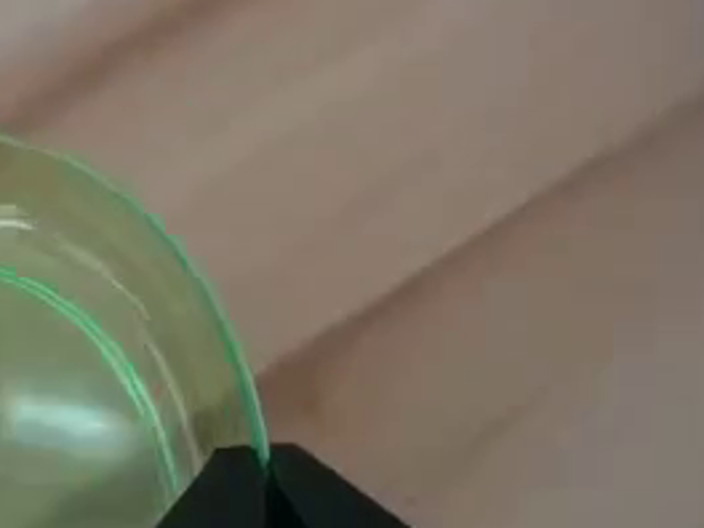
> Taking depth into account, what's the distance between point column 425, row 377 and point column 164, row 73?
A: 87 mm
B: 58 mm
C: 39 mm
A: 87 mm
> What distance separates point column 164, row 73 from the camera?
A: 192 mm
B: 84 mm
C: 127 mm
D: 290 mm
A: 192 mm
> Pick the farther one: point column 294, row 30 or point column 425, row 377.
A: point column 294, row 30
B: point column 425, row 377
A: point column 294, row 30
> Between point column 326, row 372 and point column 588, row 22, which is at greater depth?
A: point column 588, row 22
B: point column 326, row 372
A: point column 588, row 22
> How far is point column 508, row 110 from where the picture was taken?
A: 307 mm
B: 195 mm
B: 195 mm
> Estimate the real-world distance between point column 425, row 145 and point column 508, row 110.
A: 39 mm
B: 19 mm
B: 19 mm
